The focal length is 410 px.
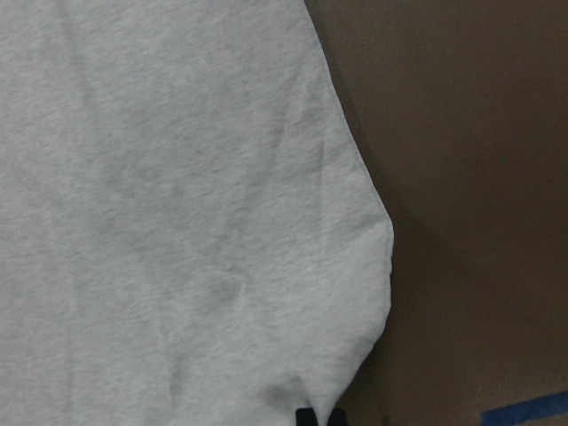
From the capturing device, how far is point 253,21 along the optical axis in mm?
238

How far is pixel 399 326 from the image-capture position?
21.8 centimetres

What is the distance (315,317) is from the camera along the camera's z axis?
21.2 centimetres

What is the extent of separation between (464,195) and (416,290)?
5.6cm

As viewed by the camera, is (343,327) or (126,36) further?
(126,36)

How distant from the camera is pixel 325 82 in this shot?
23.0 cm

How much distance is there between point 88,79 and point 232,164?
0.354 ft

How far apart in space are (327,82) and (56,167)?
0.173 meters

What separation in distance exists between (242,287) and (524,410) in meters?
0.158

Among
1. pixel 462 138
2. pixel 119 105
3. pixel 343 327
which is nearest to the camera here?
pixel 343 327

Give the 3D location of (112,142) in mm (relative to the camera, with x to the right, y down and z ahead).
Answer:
(-105, -42, 249)

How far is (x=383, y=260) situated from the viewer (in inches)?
8.23

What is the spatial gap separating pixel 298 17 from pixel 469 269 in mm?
168

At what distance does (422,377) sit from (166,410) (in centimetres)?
14.3

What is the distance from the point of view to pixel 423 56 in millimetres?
225

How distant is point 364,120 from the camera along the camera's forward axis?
228 millimetres

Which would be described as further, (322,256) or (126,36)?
(126,36)

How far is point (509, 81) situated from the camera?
0.712ft

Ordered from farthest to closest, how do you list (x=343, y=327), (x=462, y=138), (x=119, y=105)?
1. (x=119, y=105)
2. (x=462, y=138)
3. (x=343, y=327)

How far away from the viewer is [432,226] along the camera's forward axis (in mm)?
219

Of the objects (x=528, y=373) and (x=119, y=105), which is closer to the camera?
(x=528, y=373)

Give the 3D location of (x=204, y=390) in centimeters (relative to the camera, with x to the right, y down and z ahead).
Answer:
(-4.5, 10.0, 23.0)

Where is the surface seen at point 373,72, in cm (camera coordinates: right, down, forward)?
(4.9, -7.8, 22.8)
